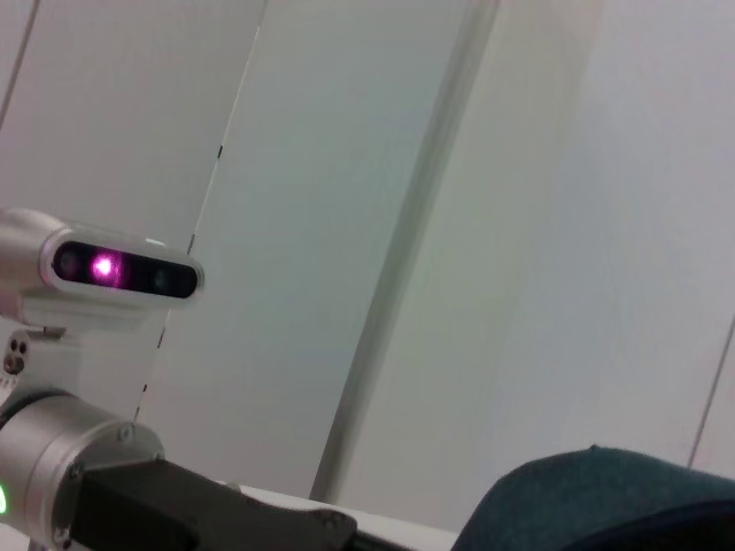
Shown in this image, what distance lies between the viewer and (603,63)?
2.601 ft

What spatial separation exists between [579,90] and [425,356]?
40.5cm

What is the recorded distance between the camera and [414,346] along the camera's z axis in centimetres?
102.4

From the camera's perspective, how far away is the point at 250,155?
43.54 inches

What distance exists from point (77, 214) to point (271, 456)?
0.48 metres

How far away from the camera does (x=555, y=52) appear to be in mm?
897

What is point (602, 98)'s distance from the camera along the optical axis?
77.5 centimetres

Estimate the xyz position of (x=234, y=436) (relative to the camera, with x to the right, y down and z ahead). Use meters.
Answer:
(-0.220, 0.249, 1.094)

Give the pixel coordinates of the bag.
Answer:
(609, 498)

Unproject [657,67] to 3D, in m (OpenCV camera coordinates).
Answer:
(0.283, -0.212, 0.705)

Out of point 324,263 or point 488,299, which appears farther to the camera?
point 324,263

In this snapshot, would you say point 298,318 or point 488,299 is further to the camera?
point 298,318

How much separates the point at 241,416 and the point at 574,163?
2.072 feet

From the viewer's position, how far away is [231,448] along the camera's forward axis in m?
1.10

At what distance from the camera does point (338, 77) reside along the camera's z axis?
1.13 metres

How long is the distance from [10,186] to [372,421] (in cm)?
65.0

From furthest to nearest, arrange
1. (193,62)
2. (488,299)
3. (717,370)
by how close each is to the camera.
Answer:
(193,62)
(488,299)
(717,370)

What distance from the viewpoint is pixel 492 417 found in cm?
80.4
